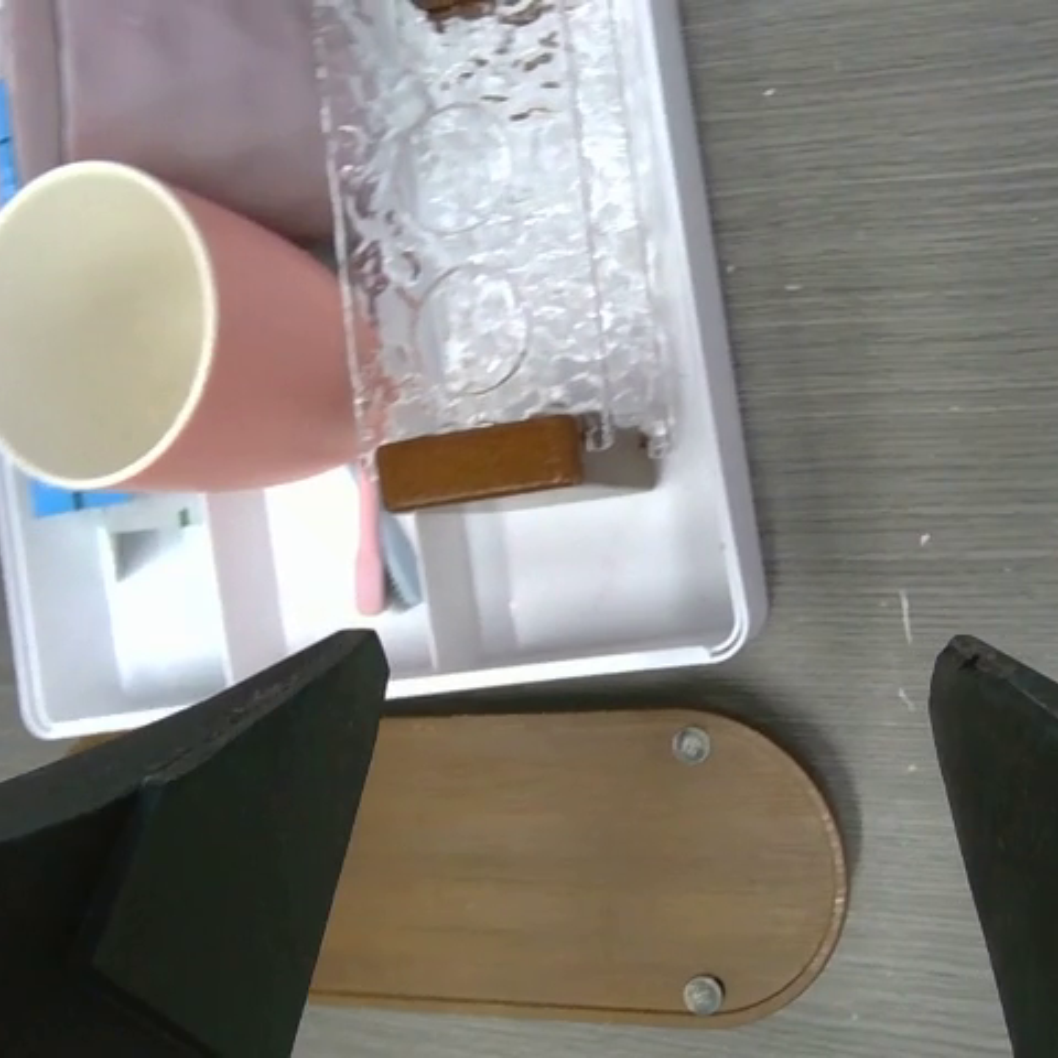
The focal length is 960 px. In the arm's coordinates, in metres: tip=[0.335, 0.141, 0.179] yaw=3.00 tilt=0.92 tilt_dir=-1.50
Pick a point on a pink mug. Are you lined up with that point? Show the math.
Pink mug: at (144, 351)
Going straight down, the gripper lands at: (795, 607)
Offset right in the image ≈ -0.164 m
Offset up in the image ≈ 0.072 m
Image right, in the arm's axes = (cos(yaw), sin(yaw)) = (cos(3.00), sin(3.00)) = (-0.990, 0.141)
Image up, in the arm's axes = (-sin(yaw), cos(yaw)) = (-0.141, -0.990)
Move = offset right × image right + offset up × image up = -0.164 × (-0.990, 0.141) + 0.072 × (-0.141, -0.990) = (0.152, -0.094) m
Goal = tip + move = (0.335, 0.141) + (0.152, -0.094) = (0.487, 0.047) m
Length of the move = √(0.152² + (-0.094)²) = 0.179 m
Lined up (within 0.02 m)? 0.179 ≥ 0.02, so no
